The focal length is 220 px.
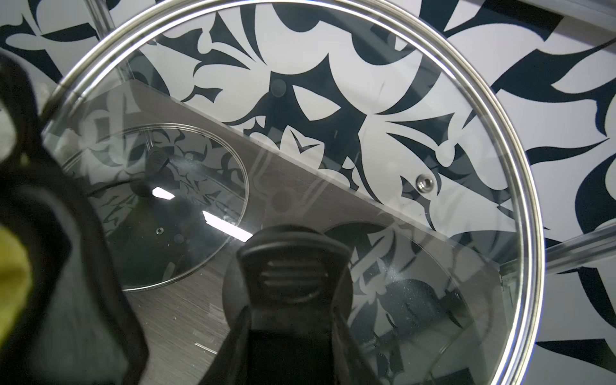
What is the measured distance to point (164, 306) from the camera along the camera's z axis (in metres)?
0.35

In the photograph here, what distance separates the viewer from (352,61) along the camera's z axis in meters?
0.40

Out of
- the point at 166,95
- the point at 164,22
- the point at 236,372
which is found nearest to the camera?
the point at 236,372

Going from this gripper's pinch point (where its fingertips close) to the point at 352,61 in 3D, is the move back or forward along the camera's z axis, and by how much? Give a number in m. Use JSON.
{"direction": "forward", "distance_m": 0.305}

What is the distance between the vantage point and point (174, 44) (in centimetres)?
53.3

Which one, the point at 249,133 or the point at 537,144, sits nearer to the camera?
the point at 537,144

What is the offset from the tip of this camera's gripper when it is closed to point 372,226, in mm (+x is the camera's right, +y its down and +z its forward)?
(183, 24, 425)

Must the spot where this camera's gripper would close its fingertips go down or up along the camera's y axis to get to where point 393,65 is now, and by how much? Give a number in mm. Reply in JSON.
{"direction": "up", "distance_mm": 261}

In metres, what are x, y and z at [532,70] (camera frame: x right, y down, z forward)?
(0.340, -0.165, 0.309)

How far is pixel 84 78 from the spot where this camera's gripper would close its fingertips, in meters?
0.18

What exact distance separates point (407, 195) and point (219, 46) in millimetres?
555

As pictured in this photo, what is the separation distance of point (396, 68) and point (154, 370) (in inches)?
23.13

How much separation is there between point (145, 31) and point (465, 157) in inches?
20.42

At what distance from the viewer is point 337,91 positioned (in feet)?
1.47

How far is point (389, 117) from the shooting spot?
0.44 metres

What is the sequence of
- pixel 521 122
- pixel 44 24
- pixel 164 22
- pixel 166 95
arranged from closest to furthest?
pixel 164 22, pixel 521 122, pixel 44 24, pixel 166 95

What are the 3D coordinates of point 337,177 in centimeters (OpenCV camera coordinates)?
(11.4, -4.2, 59.6)

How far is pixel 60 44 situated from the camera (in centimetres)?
50.6

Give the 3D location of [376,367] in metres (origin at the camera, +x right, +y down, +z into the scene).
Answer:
(0.137, 0.277, 0.368)

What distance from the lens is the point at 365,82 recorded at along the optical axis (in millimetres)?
413

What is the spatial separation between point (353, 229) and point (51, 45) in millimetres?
801

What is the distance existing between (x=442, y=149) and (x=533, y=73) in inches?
6.06

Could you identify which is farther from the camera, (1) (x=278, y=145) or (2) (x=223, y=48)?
(1) (x=278, y=145)

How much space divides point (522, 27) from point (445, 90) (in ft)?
0.34

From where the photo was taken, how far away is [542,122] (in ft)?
1.11

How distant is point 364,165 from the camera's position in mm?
536

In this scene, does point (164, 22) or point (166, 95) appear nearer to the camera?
point (164, 22)
